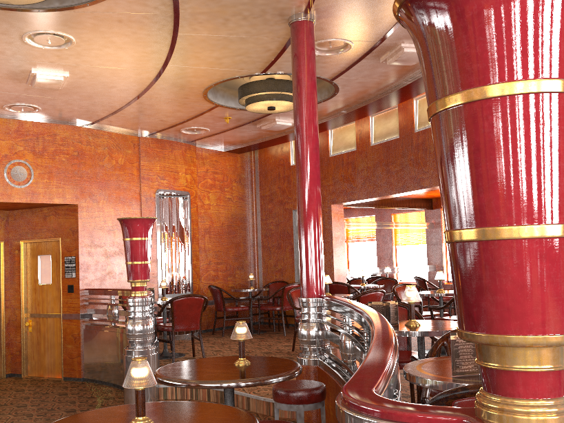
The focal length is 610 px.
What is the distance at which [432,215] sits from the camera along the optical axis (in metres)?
11.8

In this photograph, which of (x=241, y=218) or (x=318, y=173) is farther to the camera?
(x=241, y=218)

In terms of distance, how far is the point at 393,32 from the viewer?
563 centimetres

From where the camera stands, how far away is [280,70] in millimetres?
6626

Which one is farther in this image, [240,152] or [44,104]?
[240,152]

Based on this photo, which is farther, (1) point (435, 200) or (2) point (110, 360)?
(1) point (435, 200)

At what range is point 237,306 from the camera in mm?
9761

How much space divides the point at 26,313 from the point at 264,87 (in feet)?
16.1

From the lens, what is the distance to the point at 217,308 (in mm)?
9722

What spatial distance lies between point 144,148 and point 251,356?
6.22 metres

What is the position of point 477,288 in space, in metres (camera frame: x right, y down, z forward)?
(0.33, 0.13, 1.03)

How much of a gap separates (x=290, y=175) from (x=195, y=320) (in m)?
4.38

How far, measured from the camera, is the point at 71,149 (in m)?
8.46

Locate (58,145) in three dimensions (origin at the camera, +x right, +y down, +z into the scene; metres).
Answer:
(-3.08, -0.91, 8.36)

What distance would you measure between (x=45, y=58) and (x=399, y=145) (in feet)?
16.0

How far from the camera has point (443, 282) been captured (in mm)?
11561

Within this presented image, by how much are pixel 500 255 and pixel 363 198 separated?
8.46m

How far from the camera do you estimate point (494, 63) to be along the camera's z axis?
99 centimetres

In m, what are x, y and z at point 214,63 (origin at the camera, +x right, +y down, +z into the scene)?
(-0.69, -1.52, 6.28)

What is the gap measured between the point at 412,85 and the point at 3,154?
207 inches

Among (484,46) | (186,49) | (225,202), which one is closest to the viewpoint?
(484,46)

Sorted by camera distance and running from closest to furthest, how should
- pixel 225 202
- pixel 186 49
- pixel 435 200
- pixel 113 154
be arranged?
pixel 186 49, pixel 113 154, pixel 225 202, pixel 435 200

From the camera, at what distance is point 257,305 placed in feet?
33.7
